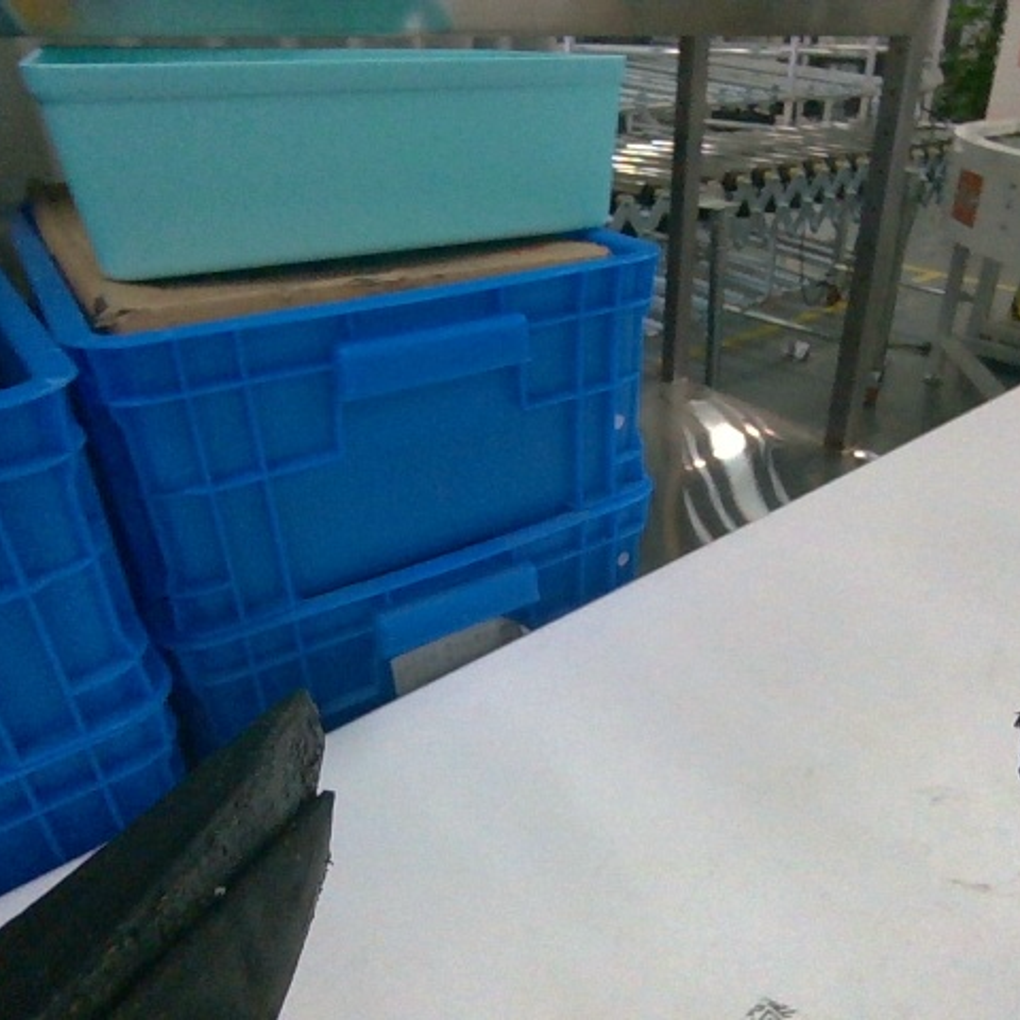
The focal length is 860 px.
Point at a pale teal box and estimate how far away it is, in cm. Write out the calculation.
Position in the image: (315, 149)
Edge pixels: (60, 163), (610, 166)
Span in pixels = sqrt((610 - 60)**2 + (166 - 163)**2) = 550 px
Actual span ~ 29.6 cm
Depth = focal length * actual span / span in pixels = 860 * 29.6 / 550 = 46.3 cm
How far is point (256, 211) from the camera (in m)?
0.445
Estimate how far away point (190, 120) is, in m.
0.410
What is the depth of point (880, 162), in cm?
114.4
